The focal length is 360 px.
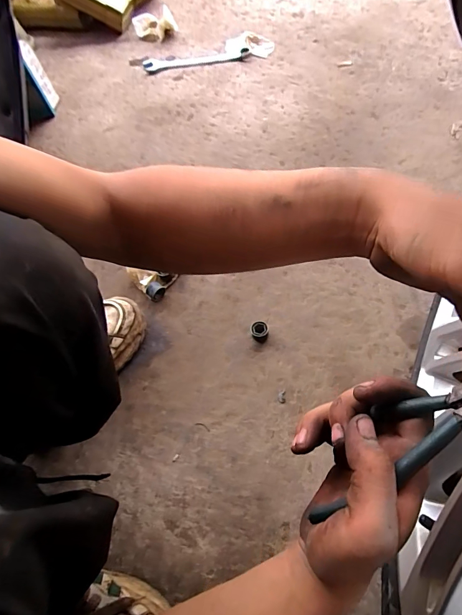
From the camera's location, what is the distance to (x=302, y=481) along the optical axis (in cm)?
49.7

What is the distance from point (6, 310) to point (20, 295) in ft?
0.03

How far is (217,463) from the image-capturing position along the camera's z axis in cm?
53.3

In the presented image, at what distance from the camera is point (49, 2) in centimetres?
120.0

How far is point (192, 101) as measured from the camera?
975 mm

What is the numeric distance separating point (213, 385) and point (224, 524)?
0.684 feet

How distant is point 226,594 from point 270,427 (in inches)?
12.64

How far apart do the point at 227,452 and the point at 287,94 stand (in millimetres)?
841

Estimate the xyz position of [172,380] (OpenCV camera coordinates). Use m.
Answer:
(-0.093, 0.128, 0.615)

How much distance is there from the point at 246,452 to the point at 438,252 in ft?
1.46

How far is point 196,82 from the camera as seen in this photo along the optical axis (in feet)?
3.30

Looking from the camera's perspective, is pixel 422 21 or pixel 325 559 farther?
pixel 422 21

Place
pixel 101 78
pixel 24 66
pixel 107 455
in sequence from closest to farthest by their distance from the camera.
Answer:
pixel 107 455, pixel 24 66, pixel 101 78

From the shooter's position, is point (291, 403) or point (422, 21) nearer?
point (291, 403)

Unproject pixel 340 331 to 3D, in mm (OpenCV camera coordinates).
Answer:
(192, 45, 608)

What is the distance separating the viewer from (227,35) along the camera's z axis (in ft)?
3.57

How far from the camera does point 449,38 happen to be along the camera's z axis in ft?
3.10

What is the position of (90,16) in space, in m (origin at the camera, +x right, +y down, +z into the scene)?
(-0.367, -0.783, 1.167)

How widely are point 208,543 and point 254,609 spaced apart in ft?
1.03

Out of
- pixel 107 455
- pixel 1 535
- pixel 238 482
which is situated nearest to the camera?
pixel 1 535

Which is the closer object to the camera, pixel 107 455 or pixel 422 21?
pixel 107 455

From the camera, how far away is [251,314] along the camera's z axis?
649mm

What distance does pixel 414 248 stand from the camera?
181 millimetres
